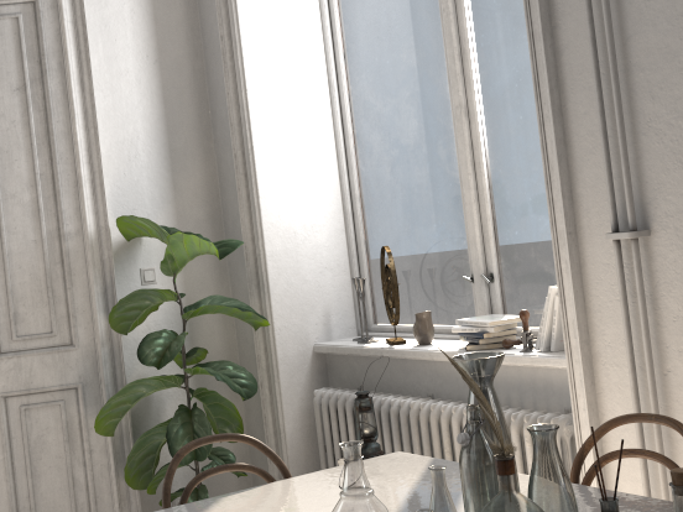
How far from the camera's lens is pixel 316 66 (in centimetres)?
523

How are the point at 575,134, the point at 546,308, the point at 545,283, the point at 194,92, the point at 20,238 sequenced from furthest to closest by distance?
the point at 194,92 → the point at 20,238 → the point at 545,283 → the point at 546,308 → the point at 575,134

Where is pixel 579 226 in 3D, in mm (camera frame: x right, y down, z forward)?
(729, -91, 3452)

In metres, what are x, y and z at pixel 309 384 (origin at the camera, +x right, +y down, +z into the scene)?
(-0.15, 0.59, 5.13)

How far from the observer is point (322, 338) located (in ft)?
17.0

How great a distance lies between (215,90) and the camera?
5233 mm

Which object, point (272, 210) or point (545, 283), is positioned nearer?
point (545, 283)

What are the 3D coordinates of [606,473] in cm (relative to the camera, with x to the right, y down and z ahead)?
(81, 66, 348)

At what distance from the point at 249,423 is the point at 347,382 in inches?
22.6

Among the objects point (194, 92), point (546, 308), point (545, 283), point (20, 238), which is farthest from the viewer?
point (194, 92)

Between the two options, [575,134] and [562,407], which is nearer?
[575,134]

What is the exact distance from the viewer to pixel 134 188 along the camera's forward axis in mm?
5055

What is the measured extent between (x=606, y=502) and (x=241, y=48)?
344cm

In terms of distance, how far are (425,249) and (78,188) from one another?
5.19 feet

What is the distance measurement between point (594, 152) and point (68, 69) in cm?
256

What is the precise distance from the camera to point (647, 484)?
10.9ft

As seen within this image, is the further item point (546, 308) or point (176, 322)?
point (176, 322)

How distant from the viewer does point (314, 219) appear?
518 centimetres

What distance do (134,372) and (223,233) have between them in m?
0.81

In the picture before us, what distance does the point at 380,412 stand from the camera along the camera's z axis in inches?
182

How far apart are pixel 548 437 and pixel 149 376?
124 inches

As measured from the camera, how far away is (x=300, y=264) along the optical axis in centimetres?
513

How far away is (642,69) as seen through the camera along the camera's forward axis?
3191 millimetres
